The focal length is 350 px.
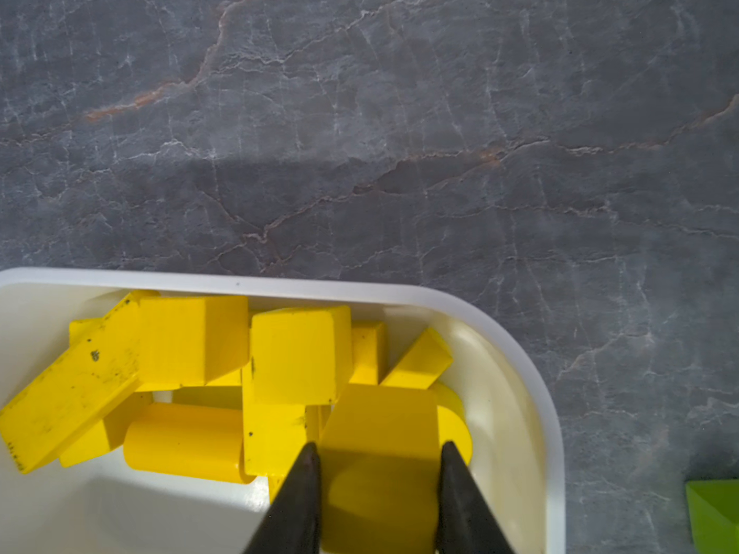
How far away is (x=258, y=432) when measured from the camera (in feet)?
0.513

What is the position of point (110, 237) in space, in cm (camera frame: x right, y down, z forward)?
(-15.1, -2.2, 20.7)

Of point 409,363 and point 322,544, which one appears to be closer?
point 322,544

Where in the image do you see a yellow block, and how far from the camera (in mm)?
[379, 505], 85 mm

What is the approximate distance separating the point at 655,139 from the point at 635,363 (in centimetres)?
9.6

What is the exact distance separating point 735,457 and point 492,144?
168 millimetres

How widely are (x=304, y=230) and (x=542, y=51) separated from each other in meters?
0.143

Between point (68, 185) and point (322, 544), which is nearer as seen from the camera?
point (322, 544)

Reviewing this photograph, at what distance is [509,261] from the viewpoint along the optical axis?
171 mm

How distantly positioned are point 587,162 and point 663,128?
0.035 meters

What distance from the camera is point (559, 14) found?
0.166 metres

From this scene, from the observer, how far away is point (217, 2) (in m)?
0.196

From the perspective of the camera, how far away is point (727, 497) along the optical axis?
0.146 m

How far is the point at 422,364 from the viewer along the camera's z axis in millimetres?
147

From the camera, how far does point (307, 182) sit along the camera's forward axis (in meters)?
0.187

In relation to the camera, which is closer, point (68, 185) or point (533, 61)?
point (533, 61)

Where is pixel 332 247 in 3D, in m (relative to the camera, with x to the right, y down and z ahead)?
(-0.019, -0.015, 0.185)

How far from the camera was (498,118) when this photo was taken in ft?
0.561
